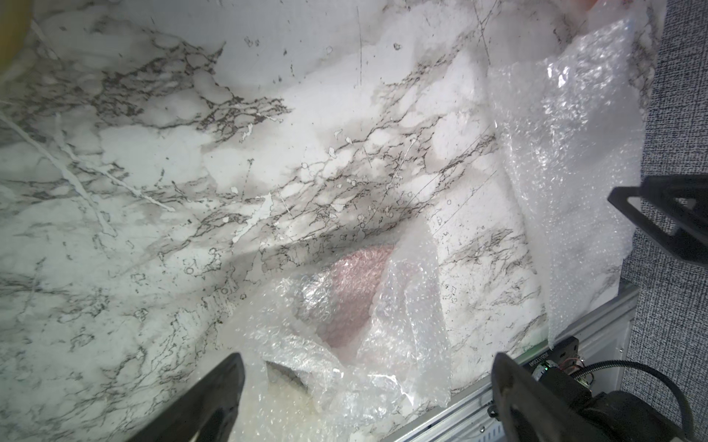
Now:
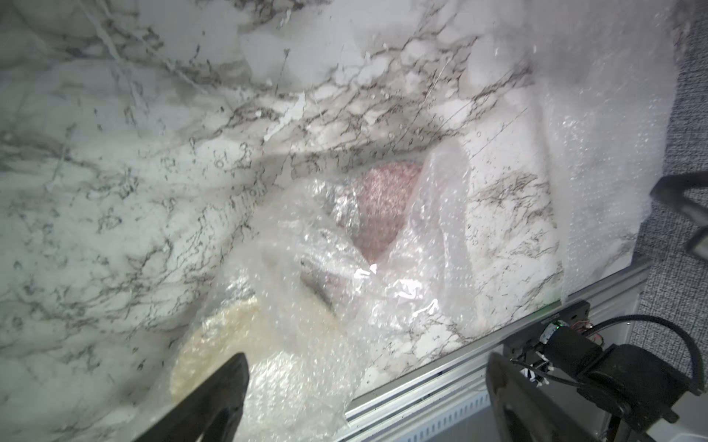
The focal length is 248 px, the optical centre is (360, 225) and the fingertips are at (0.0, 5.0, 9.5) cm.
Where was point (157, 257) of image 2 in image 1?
[131, 364]
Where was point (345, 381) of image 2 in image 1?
out of view
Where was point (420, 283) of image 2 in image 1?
[389, 376]
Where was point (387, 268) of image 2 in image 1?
[356, 363]
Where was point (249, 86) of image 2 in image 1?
[215, 197]
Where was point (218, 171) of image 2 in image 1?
[189, 277]
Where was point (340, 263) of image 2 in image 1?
[309, 363]
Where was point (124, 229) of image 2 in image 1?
[96, 344]
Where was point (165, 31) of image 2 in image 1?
[130, 162]
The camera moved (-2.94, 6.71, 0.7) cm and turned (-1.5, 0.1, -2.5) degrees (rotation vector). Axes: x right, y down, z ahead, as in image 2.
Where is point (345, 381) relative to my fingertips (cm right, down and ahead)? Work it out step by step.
In image 1: out of view, so can't triangulate
Depth by eye ≈ 23.0 cm
Right of the camera ≈ -1.4 cm
Down from the camera ≈ 13.6 cm
From the fingertips = (right, down, depth) - fingertips = (-1.4, 13.6, 23.0) - (0.0, 5.0, 9.5) = (-1.4, 8.6, 13.5) cm
Would closing now pinch that exact spot? no
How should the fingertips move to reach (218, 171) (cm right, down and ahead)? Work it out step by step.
In image 1: (189, 277)
Lens distortion: small, but non-square pixels can throw off triangulation
Depth by eye ≈ 19.3 cm
Right of the camera ≈ -11.1 cm
Down from the camera ≈ -4.0 cm
From the fingertips = (right, down, depth) - fingertips = (-11.1, -4.0, 19.3) - (0.0, 5.0, 9.5) = (-11.1, -9.0, 9.8) cm
Would closing now pinch that exact spot? no
